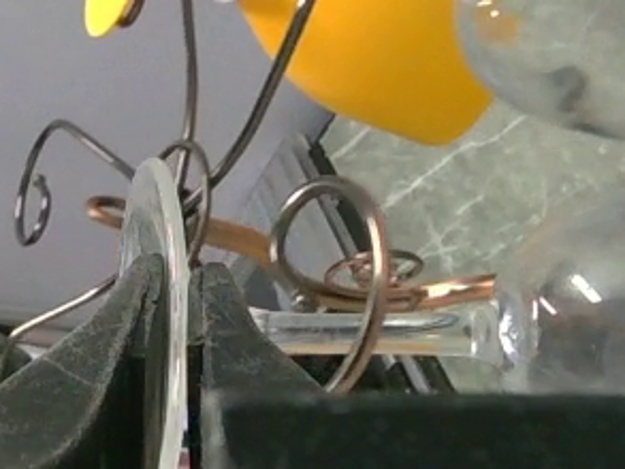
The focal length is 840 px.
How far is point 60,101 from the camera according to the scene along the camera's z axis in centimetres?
71.1

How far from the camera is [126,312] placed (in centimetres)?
11.0

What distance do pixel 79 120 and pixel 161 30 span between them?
0.370 ft

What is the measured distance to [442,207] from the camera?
0.64 m

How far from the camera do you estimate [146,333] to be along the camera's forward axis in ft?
0.34

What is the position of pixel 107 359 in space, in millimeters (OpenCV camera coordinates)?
(-23, 14, 93)

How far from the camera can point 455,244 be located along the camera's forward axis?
62.2 centimetres

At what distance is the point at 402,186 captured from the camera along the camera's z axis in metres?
0.68

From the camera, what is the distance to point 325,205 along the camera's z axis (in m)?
0.77

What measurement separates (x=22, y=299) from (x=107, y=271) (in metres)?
0.10

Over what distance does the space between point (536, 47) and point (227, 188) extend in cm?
60.5

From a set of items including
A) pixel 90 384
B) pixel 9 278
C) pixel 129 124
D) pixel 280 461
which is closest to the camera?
pixel 280 461

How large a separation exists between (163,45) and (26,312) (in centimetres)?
34.4

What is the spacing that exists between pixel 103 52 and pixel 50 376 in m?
0.64

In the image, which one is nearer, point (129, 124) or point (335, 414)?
point (335, 414)

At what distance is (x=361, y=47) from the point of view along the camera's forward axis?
34.7 centimetres

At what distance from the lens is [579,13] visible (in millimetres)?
268

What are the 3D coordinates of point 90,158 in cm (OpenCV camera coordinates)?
(-20.8, -7.1, 76.5)

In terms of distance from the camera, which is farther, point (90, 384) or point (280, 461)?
point (90, 384)

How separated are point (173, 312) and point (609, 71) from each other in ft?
0.68

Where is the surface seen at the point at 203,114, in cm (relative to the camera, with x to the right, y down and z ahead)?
(-10.2, -11.2, 77.0)

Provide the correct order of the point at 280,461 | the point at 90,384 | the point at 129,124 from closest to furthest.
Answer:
the point at 280,461
the point at 90,384
the point at 129,124

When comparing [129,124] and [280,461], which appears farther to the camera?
[129,124]
